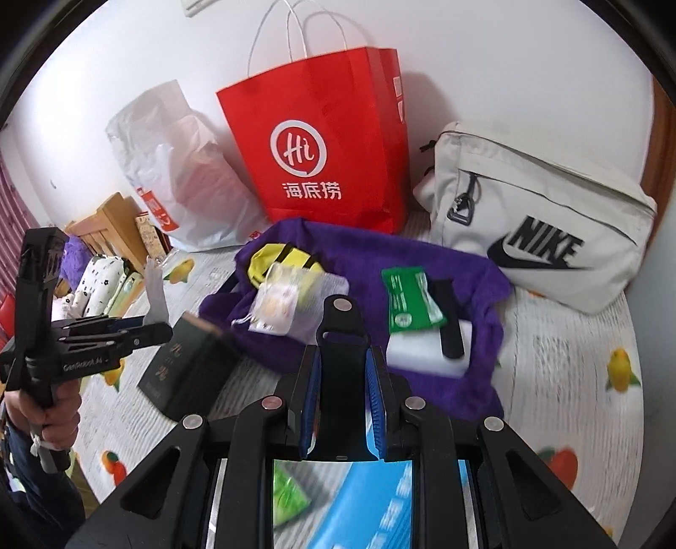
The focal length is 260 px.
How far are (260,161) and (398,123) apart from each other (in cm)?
20.4

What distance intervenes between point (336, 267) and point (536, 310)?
0.276m

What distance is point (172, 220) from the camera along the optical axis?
36.5cm

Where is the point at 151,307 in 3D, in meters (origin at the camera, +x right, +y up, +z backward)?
(-0.165, -0.017, -0.178)

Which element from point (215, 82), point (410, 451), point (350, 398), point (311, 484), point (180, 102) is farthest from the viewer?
point (215, 82)

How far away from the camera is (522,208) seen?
0.749 feet

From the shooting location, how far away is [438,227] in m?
0.316

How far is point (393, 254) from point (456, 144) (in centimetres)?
16.9

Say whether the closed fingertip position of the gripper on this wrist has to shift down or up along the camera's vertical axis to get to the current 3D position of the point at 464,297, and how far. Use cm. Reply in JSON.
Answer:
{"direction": "up", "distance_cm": 2.5}

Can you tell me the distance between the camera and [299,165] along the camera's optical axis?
12.59 inches

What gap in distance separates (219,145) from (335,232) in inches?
13.30

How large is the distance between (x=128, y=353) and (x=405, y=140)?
410mm

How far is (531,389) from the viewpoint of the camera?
20.4 centimetres

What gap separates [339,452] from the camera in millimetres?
87

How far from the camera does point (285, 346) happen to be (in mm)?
285

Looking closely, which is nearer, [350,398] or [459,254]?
[350,398]

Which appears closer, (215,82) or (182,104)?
(182,104)

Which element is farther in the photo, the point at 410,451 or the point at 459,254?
the point at 459,254

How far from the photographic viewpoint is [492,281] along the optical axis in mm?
261

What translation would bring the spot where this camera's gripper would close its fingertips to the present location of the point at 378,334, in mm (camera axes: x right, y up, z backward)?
(37, -15, -152)

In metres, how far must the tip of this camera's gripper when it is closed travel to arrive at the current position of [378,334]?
0.157

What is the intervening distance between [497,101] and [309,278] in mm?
379

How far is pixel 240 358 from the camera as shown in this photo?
293mm

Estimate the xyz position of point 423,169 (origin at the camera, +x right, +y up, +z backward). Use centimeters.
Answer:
(12.8, 18.9, -37.2)

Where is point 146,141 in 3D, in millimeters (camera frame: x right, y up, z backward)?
(-297, 220, -260)

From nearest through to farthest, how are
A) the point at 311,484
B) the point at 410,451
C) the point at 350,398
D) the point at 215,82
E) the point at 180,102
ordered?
the point at 410,451
the point at 350,398
the point at 311,484
the point at 180,102
the point at 215,82

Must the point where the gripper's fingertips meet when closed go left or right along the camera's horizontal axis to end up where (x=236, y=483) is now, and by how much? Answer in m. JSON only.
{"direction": "left", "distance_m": 0.025}
